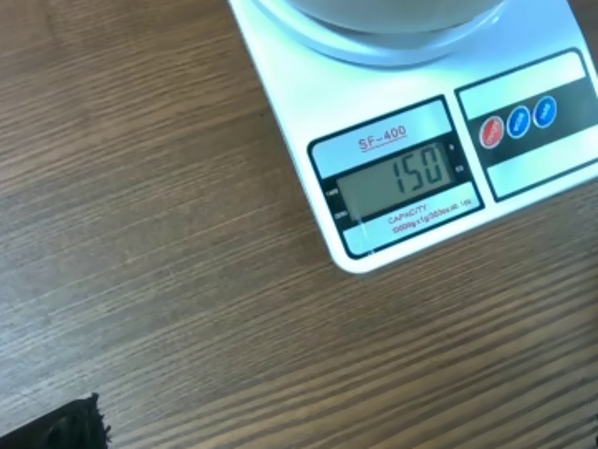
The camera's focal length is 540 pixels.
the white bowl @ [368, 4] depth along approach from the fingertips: 119 millimeters
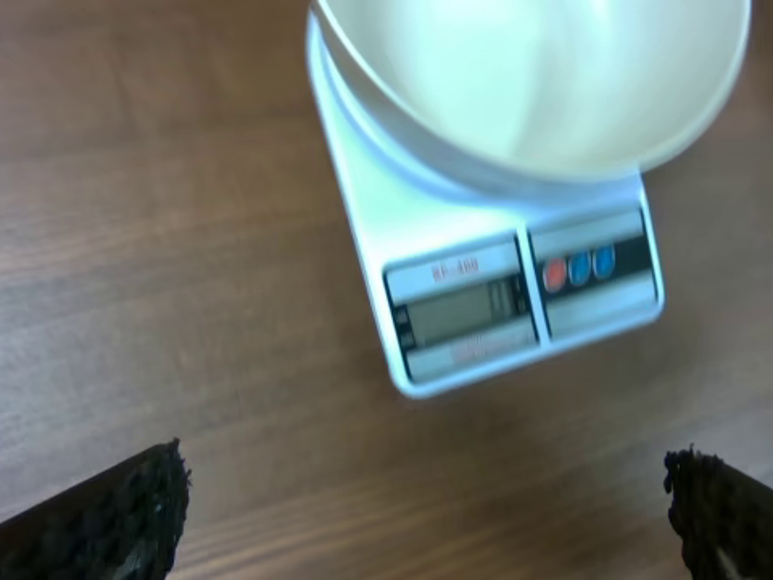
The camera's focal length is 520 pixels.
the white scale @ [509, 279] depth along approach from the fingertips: 154 millimeters
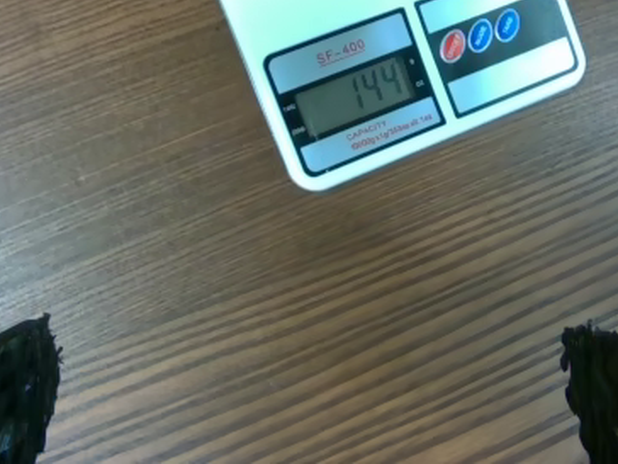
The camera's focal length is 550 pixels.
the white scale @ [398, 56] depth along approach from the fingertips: 168 millimeters
